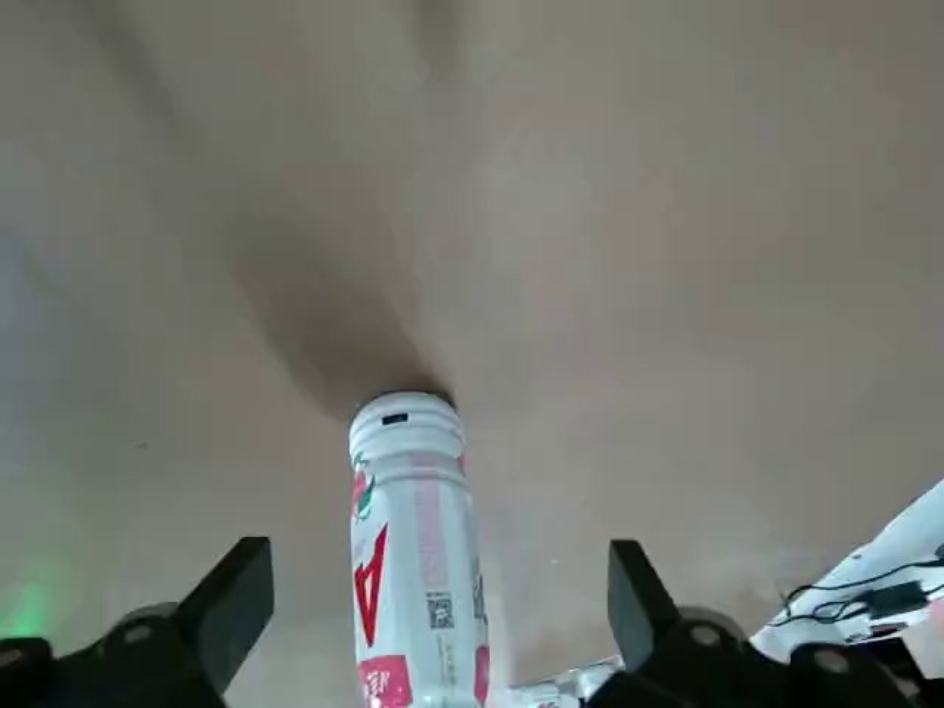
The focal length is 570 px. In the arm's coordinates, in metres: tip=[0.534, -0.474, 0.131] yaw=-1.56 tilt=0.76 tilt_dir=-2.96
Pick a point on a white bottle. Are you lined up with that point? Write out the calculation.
White bottle: at (421, 626)
Going straight down, the gripper lands at: (405, 241)
Error right in the image ≈ -0.016 m (as if seen from straight overhead; perspective puts the point's pixel right of the landing spot)
Error up in the image ≈ -0.114 m
Image right, in the arm's axes = (cos(yaw), sin(yaw)) = (cos(-1.56), sin(-1.56)) = (0.011, -1.000)
Image up, in the arm's axes = (-sin(yaw), cos(yaw)) = (1.000, 0.011)
Move = error right * image right + error up * image up = -0.016 * (0.011, -1.000) + (-0.114) * (1.000, 0.011) = (-0.114, 0.015) m
Goal = tip + move = (0.534, -0.474) + (-0.114, 0.015) = (0.420, -0.459) m
Distance to move = sqrt((-0.114)^2 + 0.015^2) = 0.115 m
Lined up (within 0.02 m)? 0.115 >= 0.02, so no
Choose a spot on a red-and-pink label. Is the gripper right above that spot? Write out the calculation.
Red-and-pink label: at (385, 674)
Going straight down, the gripper lands at: (405, 241)
Error right in the image ≈ -0.033 m
Error up in the image ≈ -0.122 m
Image right, in the arm's axes = (cos(yaw), sin(yaw)) = (cos(-1.56), sin(-1.56)) = (0.011, -1.000)
Image up, in the arm's axes = (-sin(yaw), cos(yaw)) = (1.000, 0.011)
Move = error right * image right + error up * image up = -0.033 * (0.011, -1.000) + (-0.122) * (1.000, 0.011) = (-0.122, 0.032) m
Goal = tip + move = (0.534, -0.474) + (-0.122, 0.032) = (0.412, -0.442) m
Distance to move = sqrt((-0.122)^2 + 0.032^2) = 0.126 m
Lined up (within 0.02 m)? 0.126 >= 0.02, so no
